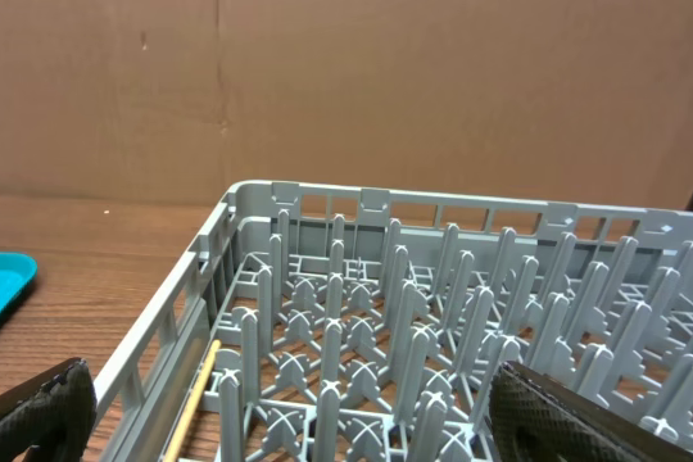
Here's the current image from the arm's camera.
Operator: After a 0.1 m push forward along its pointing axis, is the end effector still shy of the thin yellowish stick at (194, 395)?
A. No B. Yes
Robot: B. Yes
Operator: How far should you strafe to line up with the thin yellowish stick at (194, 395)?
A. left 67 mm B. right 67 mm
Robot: A. left 67 mm
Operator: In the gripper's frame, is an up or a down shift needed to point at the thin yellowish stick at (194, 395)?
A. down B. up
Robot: A. down
